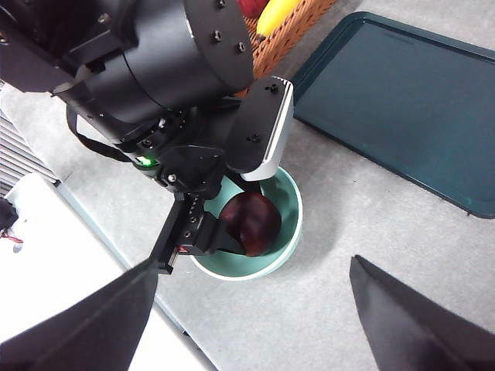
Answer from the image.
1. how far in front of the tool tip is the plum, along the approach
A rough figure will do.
16 cm
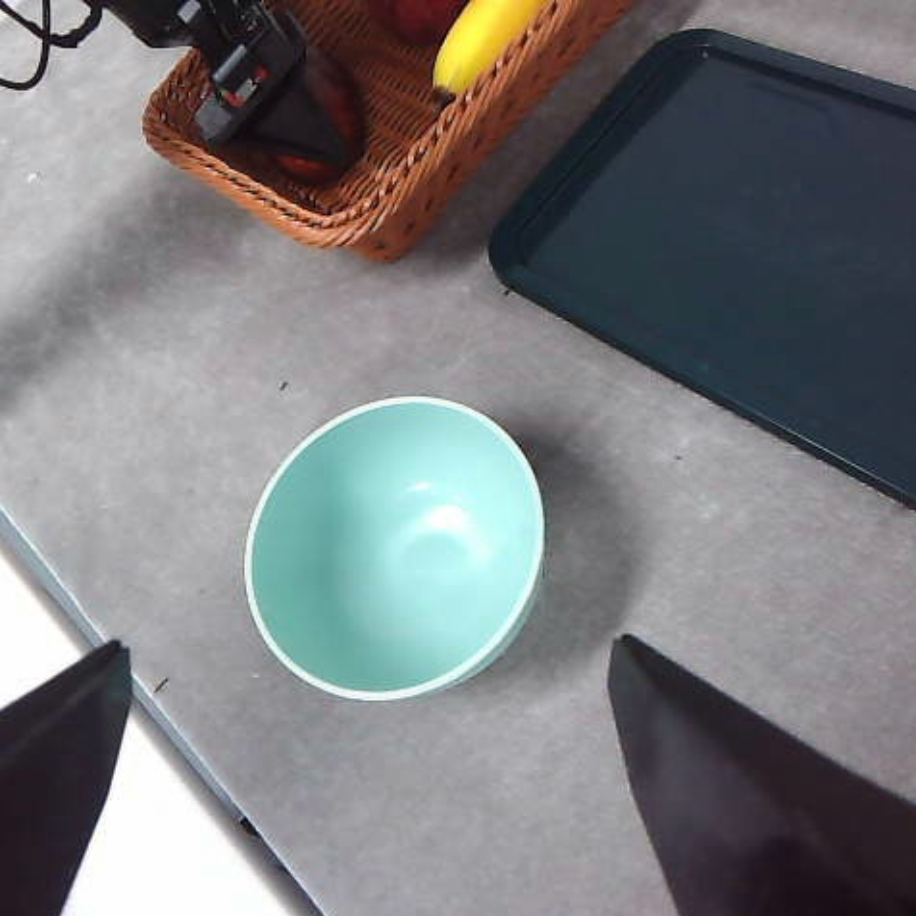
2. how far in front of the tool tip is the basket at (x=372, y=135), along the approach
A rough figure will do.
41 cm
